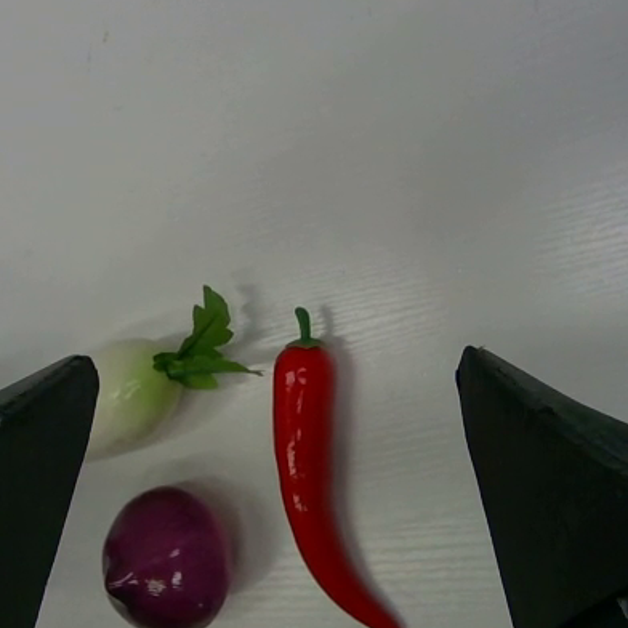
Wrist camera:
Operator: If I wanted my jaws lined up with the radish at (136, 385), how far would I slide sideways?
Robot: Best guess: 3.1 inches to the left.
